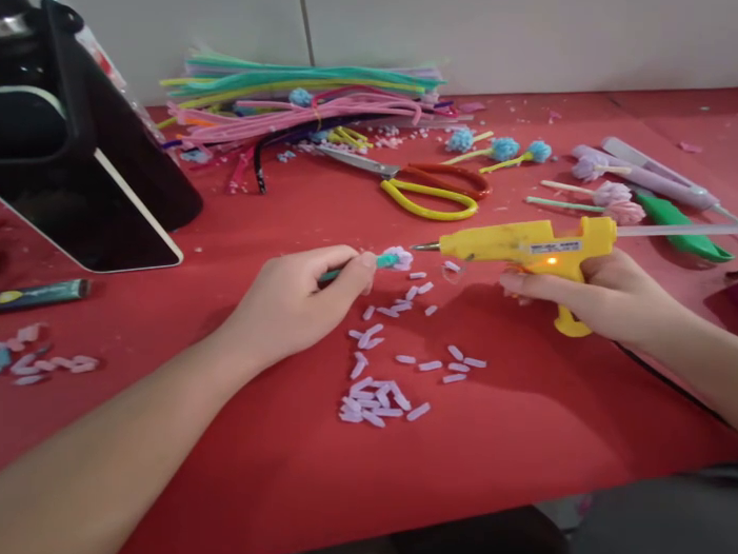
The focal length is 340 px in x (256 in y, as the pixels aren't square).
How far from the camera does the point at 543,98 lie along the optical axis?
506mm

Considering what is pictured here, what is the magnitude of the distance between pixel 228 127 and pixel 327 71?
0.149 meters

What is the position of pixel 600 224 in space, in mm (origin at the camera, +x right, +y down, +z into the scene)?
(134, -39, 189)

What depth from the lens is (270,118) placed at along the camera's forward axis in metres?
0.381

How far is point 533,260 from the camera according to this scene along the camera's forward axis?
213mm

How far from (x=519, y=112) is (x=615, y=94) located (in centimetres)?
17.7

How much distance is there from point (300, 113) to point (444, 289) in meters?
0.302

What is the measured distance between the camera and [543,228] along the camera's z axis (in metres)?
0.202

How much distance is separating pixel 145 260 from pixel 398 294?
216 millimetres

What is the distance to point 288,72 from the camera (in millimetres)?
412

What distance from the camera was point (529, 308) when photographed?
265 millimetres

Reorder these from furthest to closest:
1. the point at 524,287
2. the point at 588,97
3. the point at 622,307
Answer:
the point at 588,97 > the point at 524,287 > the point at 622,307

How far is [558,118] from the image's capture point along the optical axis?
0.467 m

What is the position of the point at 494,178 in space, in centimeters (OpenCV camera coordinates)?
(14.3, -14.6, 38.4)

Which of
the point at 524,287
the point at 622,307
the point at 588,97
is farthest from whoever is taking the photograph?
the point at 588,97

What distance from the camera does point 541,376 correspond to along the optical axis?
9.02 inches

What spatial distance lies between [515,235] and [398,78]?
361 millimetres

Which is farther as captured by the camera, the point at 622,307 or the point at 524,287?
the point at 524,287

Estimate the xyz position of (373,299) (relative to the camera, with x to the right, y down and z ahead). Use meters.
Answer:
(0.004, 0.025, 0.275)

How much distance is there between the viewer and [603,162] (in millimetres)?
360

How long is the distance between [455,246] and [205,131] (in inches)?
12.42

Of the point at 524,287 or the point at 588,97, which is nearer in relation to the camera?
the point at 524,287
